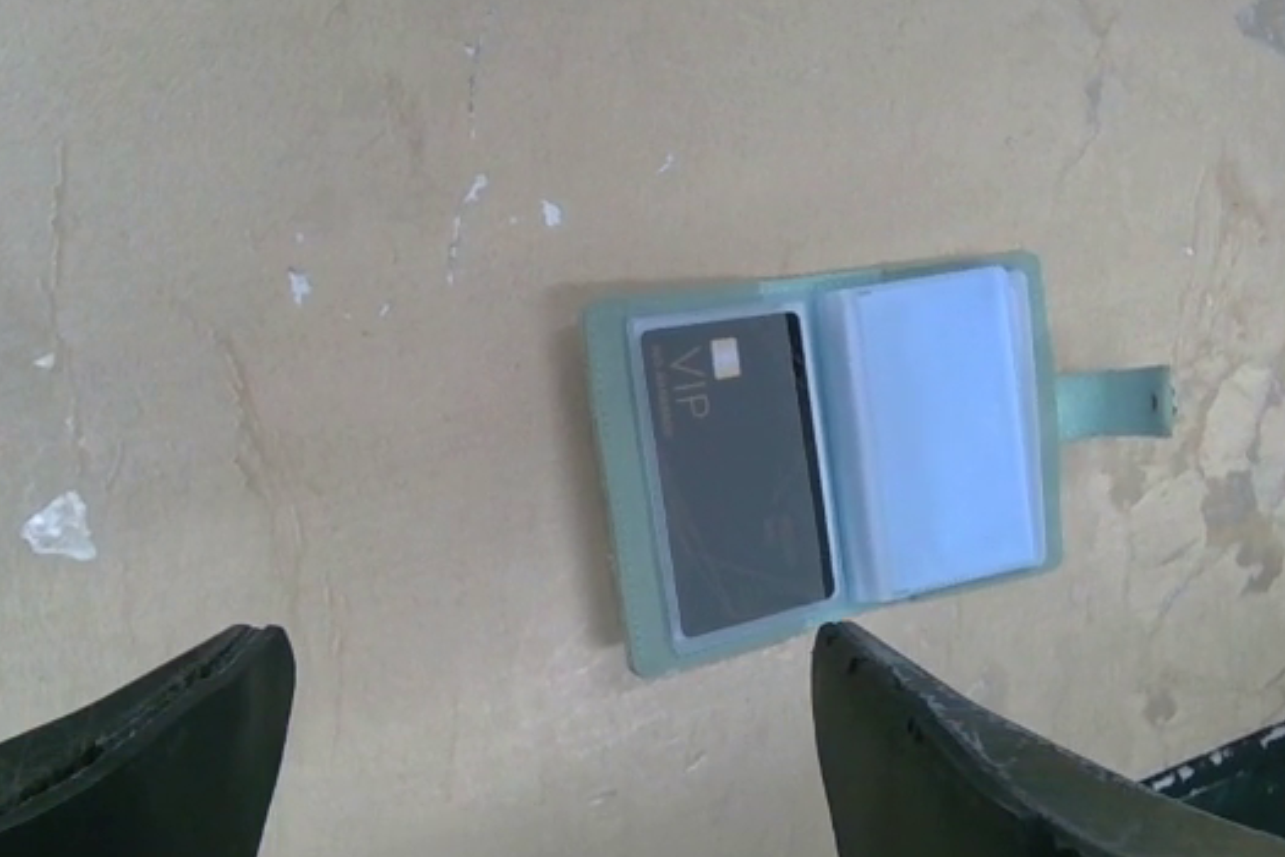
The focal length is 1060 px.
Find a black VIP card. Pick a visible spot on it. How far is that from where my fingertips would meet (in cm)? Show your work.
Where the fingertips would meet: at (548, 649), depth ≈ 14.8 cm
Black VIP card: at (728, 392), depth ≈ 29.4 cm
Forward = object depth - fingertip depth = 29.4 - 14.8 = 14.6 cm
Right of the fingertips ≈ 4.2 cm
Down from the fingertips ≈ -4.7 cm
Straight-line distance = √(forward² + right² + down²) = √(14.6² + 4.2² + (-4.7)²) = 15.9 cm
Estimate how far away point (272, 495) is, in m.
0.28
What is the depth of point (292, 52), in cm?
26.8
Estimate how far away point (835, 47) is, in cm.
31.2
